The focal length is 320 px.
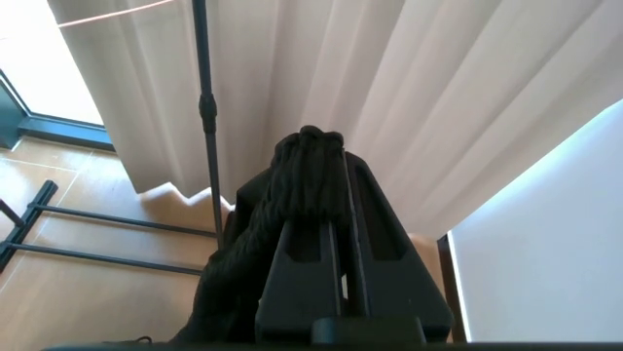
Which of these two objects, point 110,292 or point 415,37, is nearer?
point 415,37

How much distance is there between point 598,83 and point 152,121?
1.274 meters

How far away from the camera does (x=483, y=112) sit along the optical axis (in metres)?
0.873

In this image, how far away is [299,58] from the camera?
0.793 m

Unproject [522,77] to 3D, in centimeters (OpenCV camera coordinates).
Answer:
(51.5, -23.8, 77.3)

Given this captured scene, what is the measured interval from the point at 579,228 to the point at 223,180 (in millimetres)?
1147

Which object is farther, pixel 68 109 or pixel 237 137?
pixel 68 109

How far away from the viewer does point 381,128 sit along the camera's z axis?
3.123 ft

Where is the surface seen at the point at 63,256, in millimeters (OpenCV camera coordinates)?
(-928, 306, 1172)

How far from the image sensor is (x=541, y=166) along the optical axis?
40.13 inches

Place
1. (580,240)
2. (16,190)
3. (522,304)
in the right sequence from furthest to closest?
(16,190), (522,304), (580,240)

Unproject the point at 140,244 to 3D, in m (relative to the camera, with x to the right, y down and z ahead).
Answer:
(-0.682, 0.276, 1.258)

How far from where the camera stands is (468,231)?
1341 millimetres

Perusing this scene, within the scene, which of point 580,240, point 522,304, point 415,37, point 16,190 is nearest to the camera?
point 415,37

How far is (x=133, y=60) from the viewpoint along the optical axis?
87.1 cm

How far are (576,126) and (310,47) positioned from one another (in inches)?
30.05

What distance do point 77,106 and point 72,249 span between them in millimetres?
618

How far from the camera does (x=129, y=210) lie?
1326 mm

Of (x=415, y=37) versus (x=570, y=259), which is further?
(x=570, y=259)

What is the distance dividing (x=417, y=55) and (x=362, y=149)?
1.164ft

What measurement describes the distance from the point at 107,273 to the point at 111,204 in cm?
29.8

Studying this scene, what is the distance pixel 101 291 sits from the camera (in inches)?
44.72

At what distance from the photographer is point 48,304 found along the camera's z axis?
42.33 inches
